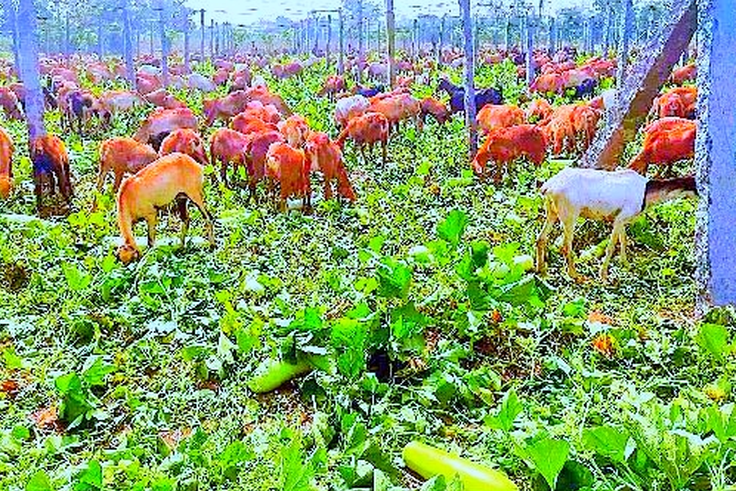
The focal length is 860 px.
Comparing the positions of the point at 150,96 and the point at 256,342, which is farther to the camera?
the point at 150,96

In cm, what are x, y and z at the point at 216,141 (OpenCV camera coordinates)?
(-207, -143, 1180)

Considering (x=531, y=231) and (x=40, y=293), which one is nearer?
(x=40, y=293)

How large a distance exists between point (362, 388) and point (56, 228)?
502cm

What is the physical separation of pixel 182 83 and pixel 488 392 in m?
22.6

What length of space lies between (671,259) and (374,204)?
3.79 metres

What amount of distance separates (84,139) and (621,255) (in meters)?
12.8

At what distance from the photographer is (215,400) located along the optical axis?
509cm

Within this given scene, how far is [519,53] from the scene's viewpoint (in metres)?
34.1

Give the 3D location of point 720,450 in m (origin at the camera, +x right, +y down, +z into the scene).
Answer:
(1.61, 0.93, 3.91)

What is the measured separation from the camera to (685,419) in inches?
165

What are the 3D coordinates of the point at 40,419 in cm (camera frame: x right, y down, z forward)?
(-191, 101, 502)

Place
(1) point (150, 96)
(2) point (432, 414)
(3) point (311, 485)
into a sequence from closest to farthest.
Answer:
1. (3) point (311, 485)
2. (2) point (432, 414)
3. (1) point (150, 96)

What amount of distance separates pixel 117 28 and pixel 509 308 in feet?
138

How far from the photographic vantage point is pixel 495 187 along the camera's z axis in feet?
37.2

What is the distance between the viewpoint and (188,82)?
84.9ft

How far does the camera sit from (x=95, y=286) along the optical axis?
23.4 feet

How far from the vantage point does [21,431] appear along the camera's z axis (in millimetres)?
4615

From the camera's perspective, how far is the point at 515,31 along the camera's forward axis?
48.6 m

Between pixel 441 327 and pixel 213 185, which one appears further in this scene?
pixel 213 185

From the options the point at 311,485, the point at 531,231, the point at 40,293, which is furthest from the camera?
the point at 531,231

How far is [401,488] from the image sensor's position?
3.79m

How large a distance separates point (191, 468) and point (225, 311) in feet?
8.17
